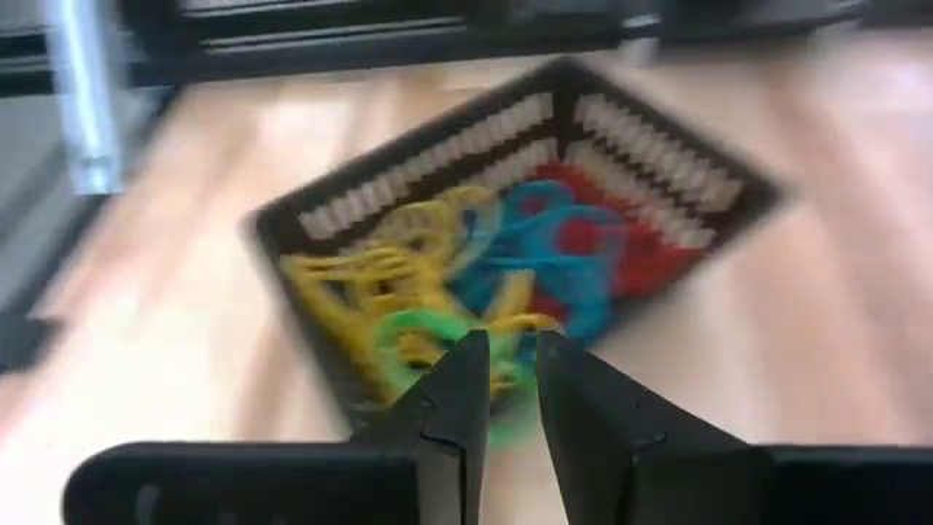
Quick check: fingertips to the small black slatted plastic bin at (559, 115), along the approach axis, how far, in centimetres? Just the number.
13.0
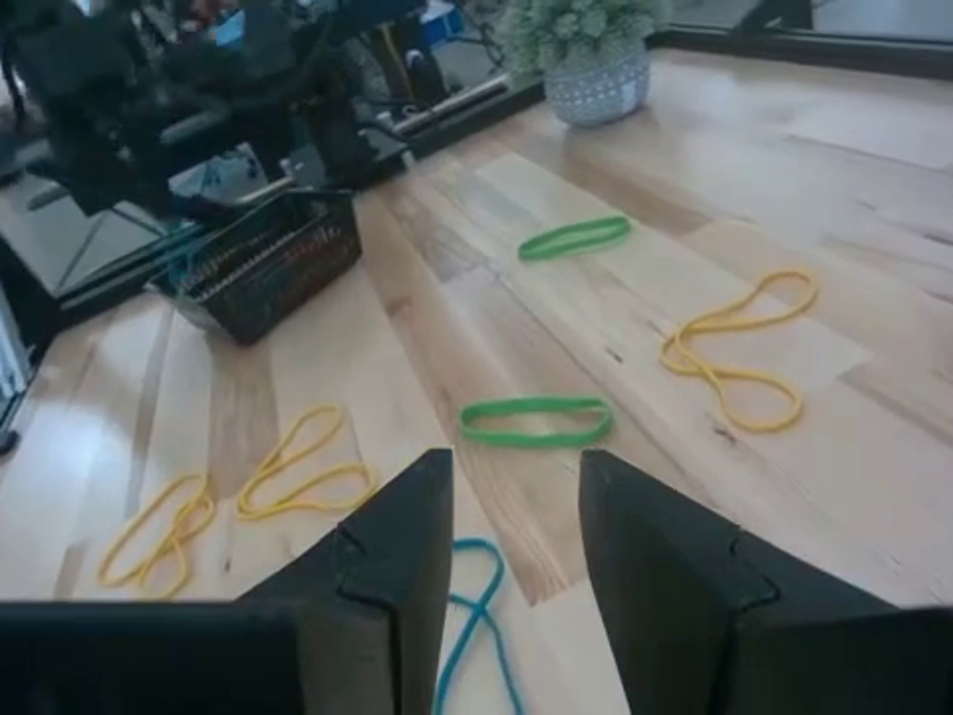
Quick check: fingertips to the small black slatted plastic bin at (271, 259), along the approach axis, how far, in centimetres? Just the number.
37.5
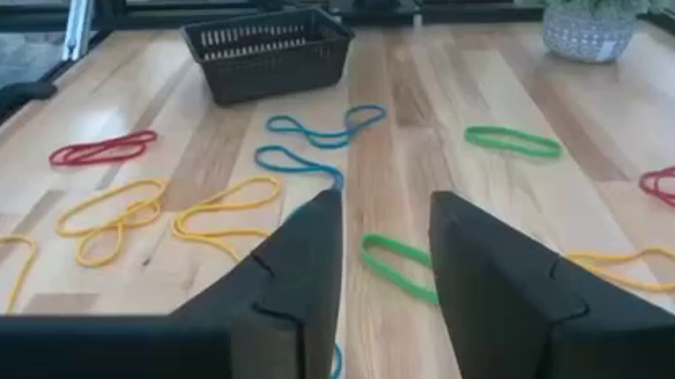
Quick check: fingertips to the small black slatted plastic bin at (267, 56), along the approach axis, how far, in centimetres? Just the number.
38.6
